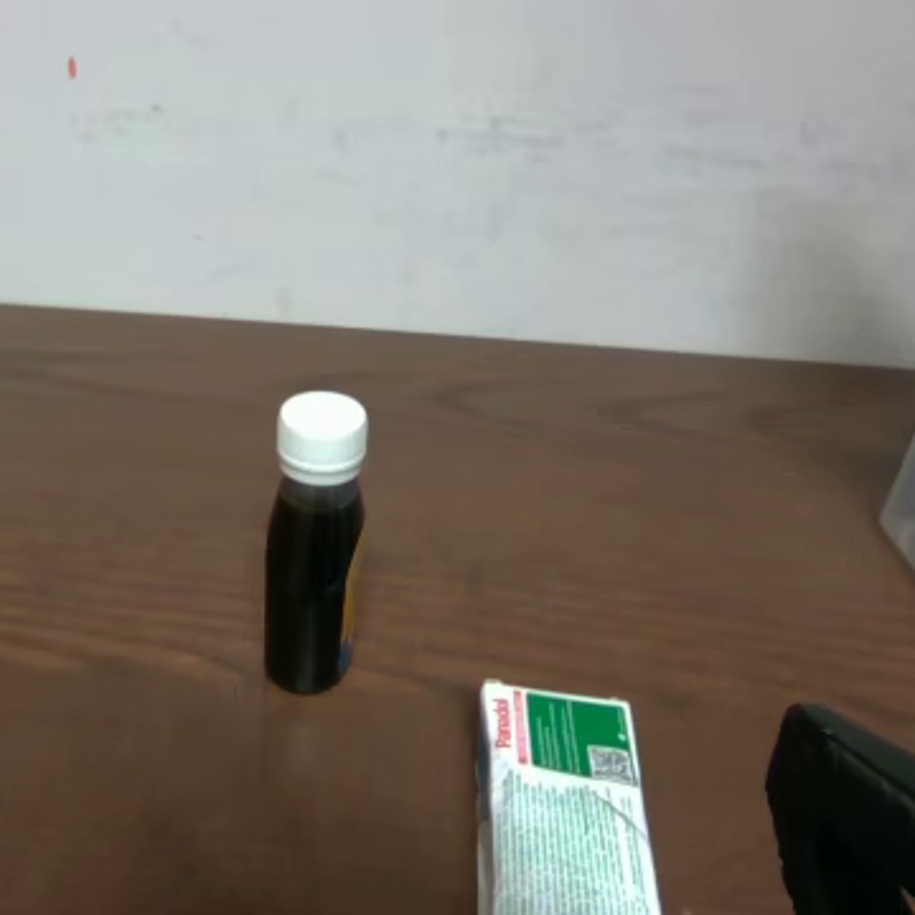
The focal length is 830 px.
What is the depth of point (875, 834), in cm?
7.6
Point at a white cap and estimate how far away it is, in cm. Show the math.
Pixel: (321, 418)
Edges: (322, 392), (322, 484)
Apparent size = 484 − 392 = 92 px
Physical size ≈ 3.1 cm
Distance = focal length × physical size ÷ apparent size = 830 × 3.1 ÷ 92 = 28.0 cm
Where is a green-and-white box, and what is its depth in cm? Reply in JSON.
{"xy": [565, 850], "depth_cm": 23.4}
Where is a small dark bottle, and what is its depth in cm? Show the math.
Pixel: (316, 524)
Edges: (268, 538), (359, 546)
Apparent size = √((359 − 268)² + (546 − 538)²) = 91 px
Physical size ≈ 3.2 cm
Distance = focal length × physical size ÷ apparent size = 830 × 3.2 ÷ 91 = 29.2 cm
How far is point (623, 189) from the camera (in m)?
0.56
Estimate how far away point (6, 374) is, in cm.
53.1
